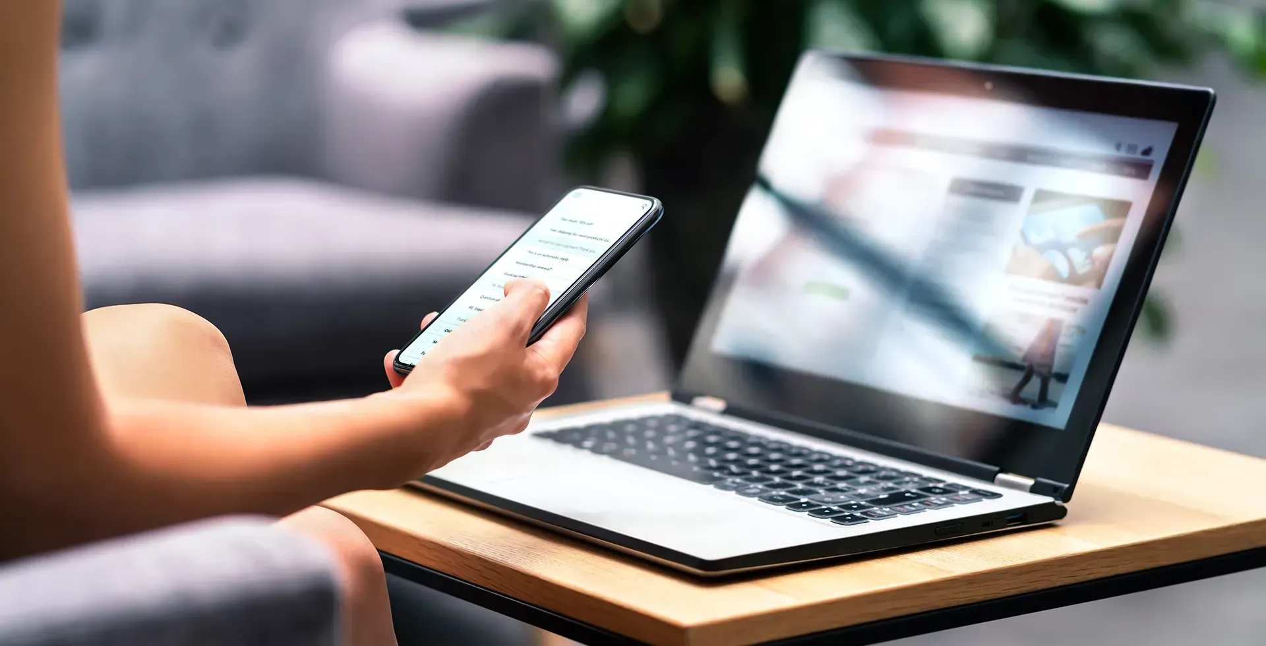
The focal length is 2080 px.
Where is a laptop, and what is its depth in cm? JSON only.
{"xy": [885, 323], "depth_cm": 109.7}
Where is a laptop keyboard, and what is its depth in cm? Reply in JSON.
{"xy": [770, 468], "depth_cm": 100.6}
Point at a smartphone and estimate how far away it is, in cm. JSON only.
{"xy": [551, 260], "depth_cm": 97.3}
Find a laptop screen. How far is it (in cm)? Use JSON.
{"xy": [931, 248], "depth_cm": 108.7}
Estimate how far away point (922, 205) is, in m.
1.099
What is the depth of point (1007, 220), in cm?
105.8
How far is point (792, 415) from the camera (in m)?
1.123
